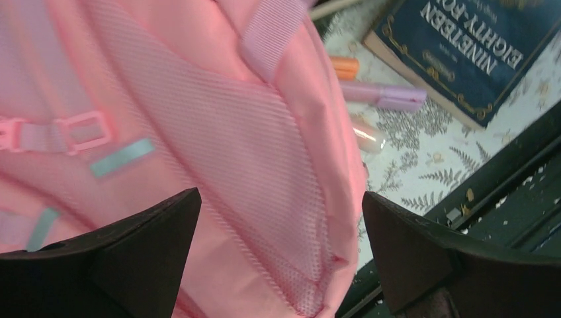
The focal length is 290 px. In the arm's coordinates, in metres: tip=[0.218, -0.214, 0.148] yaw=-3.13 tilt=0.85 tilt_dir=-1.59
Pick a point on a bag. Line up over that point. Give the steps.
Bag: at (170, 96)
Where the gripper would land: (277, 189)
Gap right in the picture ~ -0.070 m
Gap up in the picture ~ 0.061 m
Picture right, in the arm's axes = (cos(yaw), sin(yaw)) = (cos(-3.13), sin(-3.13)) = (-1.000, -0.012)
Picture up, in the arm's axes = (-sin(yaw), cos(yaw)) = (0.012, -1.000)
Move = gap right * picture right + gap up * picture up = -0.070 * (-1.000, -0.012) + 0.061 * (0.012, -1.000) = (0.071, -0.060) m
New position = tip + move = (0.218, -0.214) + (0.071, -0.060) = (0.289, -0.274) m
Distance to move = sqrt(0.071**2 + (-0.060)**2) = 0.093 m
Already lined up (within 0.02 m)? 0.093 >= 0.02, so no
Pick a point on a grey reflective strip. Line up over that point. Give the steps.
Grey reflective strip: at (141, 148)
Where the gripper would land: (277, 189)
Gap right in the picture ~ -0.096 m
Gap up in the picture ~ 0.027 m
Picture right, in the arm's axes = (cos(yaw), sin(yaw)) = (cos(-3.13), sin(-3.13)) = (-1.000, -0.012)
Picture up, in the arm's axes = (-sin(yaw), cos(yaw)) = (0.012, -1.000)
Move = gap right * picture right + gap up * picture up = -0.096 * (-1.000, -0.012) + 0.027 * (0.012, -1.000) = (0.096, -0.026) m
New position = tip + move = (0.218, -0.214) + (0.096, -0.026) = (0.314, -0.240) m
Distance to move = sqrt(0.096**2 + (-0.026)**2) = 0.099 m
Already lined up (within 0.02 m)? 0.099 >= 0.02, so no
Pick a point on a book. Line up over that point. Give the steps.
Book: at (462, 46)
Where the gripper would land: (277, 189)
Gap right in the picture ~ 0.175 m
Gap up in the picture ~ 0.125 m
Picture right, in the arm's axes = (cos(yaw), sin(yaw)) = (cos(-3.13), sin(-3.13)) = (-1.000, -0.012)
Picture up, in the arm's axes = (-sin(yaw), cos(yaw)) = (0.012, -1.000)
Move = gap right * picture right + gap up * picture up = 0.175 * (-1.000, -0.012) + 0.125 * (0.012, -1.000) = (-0.173, -0.127) m
New position = tip + move = (0.218, -0.214) + (-0.173, -0.127) = (0.045, -0.341) m
Distance to move = sqrt((-0.173)**2 + (-0.127)**2) = 0.215 m
Already lined up (within 0.02 m)? 0.215 >= 0.02, so no
